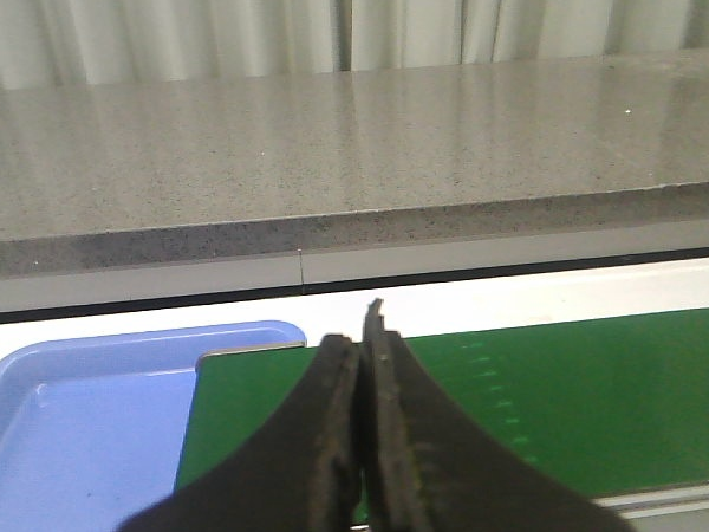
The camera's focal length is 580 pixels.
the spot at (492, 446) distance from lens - 73 millimeters
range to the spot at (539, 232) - 609 millimeters
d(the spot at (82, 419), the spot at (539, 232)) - 462 millimeters
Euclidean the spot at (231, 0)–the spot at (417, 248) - 715 millimeters
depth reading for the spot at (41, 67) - 1097 millimeters
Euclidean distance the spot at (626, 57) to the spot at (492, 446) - 1235 millimeters
